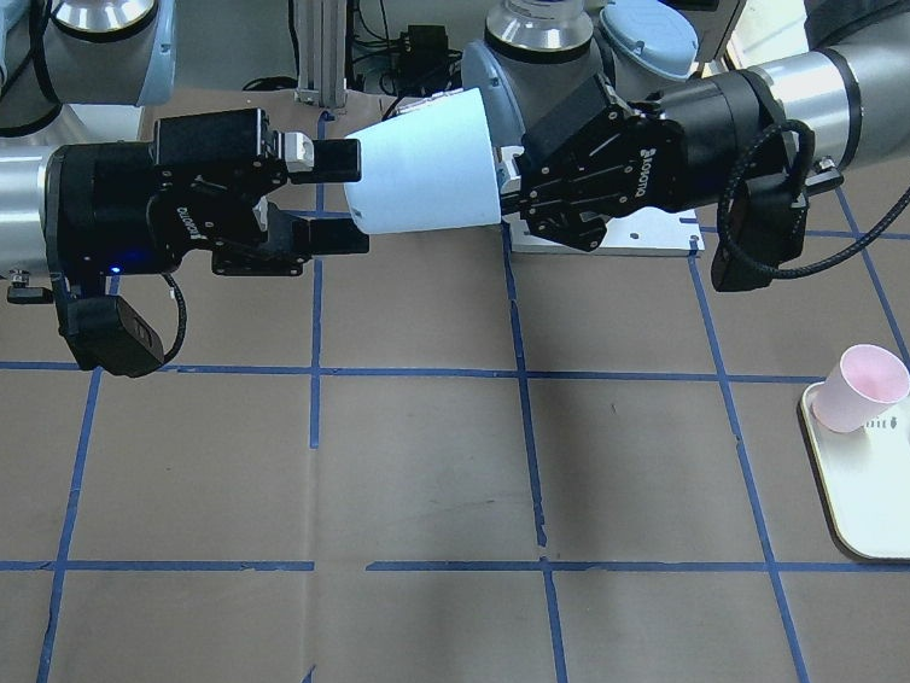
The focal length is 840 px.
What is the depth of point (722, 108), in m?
0.485
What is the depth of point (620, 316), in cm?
103.4
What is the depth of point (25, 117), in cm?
98.0
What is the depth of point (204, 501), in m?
0.884
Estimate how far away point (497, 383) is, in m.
0.977
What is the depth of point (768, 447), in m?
0.945
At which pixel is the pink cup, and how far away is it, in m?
(867, 380), 0.943 m
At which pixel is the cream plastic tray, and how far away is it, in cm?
(882, 486), 92.6 cm
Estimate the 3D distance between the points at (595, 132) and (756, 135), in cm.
10.2
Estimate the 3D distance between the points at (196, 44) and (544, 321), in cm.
171.7
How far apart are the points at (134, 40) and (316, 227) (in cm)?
51.7
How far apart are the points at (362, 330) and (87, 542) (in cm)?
39.0
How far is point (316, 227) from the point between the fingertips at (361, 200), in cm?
5.4
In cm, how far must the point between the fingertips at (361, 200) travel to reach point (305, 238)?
5.9
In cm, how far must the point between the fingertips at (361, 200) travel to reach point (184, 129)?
11.1
